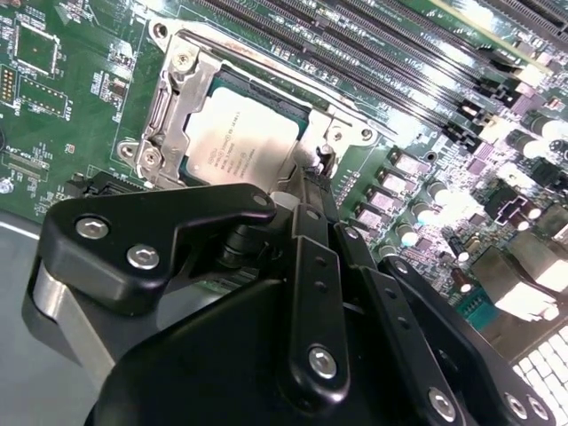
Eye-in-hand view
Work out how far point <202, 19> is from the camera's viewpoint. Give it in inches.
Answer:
5.3 in, roughly.
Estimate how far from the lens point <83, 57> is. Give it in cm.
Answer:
Close to 14.4 cm.
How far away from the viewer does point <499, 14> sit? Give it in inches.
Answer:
It's 5.1 in away.
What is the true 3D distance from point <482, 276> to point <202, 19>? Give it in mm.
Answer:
They're about 177 mm apart.
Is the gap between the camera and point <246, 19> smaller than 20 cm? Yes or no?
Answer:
Yes.
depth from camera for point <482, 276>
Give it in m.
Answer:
It's about 0.179 m away.
